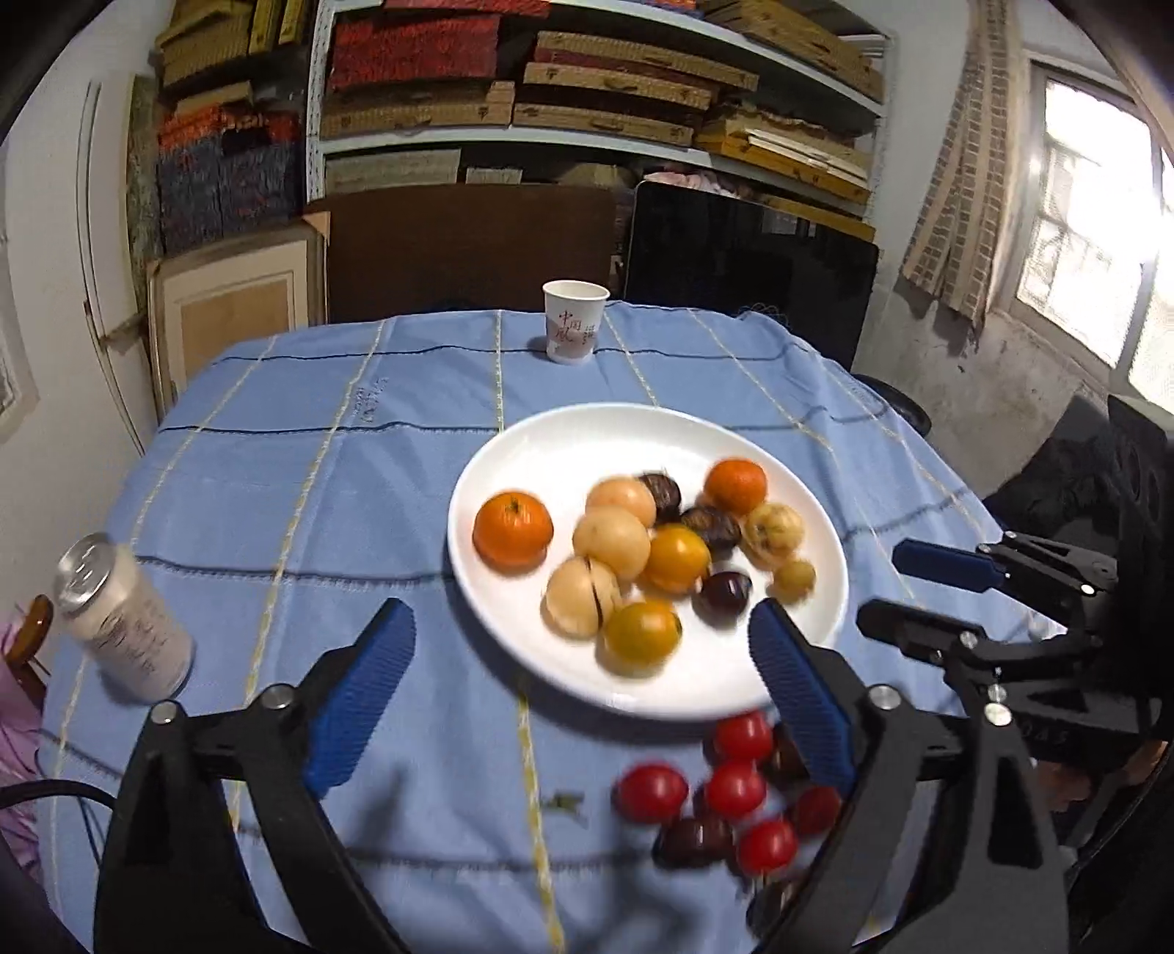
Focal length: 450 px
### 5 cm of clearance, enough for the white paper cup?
no

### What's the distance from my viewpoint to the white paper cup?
~46.4 cm

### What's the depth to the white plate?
~31.7 cm

